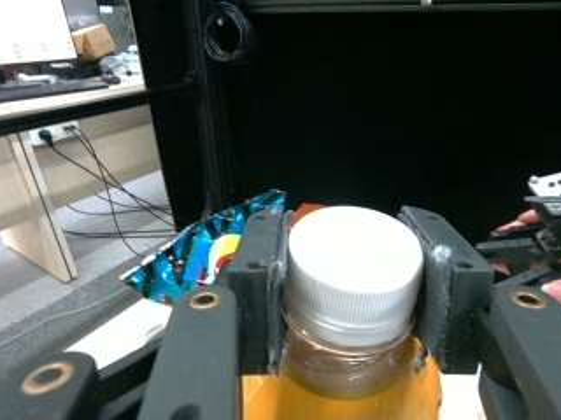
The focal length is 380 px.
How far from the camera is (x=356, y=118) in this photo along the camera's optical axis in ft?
3.817

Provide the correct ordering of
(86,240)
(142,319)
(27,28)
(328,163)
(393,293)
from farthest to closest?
(86,240), (27,28), (328,163), (142,319), (393,293)

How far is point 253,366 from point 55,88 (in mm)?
1796

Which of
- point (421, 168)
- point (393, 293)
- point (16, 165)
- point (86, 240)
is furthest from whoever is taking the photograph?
point (86, 240)

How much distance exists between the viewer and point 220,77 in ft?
4.476

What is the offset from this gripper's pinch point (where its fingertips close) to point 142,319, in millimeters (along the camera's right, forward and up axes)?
(-207, 428, -144)

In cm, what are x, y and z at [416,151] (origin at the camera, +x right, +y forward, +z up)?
(40.2, 109.4, 17.4)

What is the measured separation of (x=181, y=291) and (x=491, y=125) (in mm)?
930

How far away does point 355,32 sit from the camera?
1.062 metres

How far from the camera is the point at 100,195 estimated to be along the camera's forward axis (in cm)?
223.0

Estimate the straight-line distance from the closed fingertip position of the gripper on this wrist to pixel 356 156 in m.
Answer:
1.144

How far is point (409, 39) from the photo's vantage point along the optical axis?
3.233ft

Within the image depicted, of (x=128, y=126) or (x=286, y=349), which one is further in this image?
(x=128, y=126)

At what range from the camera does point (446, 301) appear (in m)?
0.072

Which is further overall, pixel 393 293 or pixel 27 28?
pixel 27 28

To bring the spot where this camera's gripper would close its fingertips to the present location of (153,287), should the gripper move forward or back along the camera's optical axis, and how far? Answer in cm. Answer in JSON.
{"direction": "forward", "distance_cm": 22.5}

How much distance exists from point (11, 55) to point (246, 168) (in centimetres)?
103.9

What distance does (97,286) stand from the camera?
1.667 m

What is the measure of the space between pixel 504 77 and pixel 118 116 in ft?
4.724

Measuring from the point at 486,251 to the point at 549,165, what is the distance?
0.751 meters

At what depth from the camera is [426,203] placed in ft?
3.740

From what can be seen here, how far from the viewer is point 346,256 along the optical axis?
7.4cm

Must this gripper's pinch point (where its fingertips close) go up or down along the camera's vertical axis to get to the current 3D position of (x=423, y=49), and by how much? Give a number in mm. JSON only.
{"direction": "up", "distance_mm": 433}

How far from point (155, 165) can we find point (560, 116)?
1606 mm

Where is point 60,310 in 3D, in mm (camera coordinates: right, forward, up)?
(-854, 1552, -393)

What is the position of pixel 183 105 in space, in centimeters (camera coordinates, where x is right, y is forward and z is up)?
(-34.8, 140.8, 37.8)
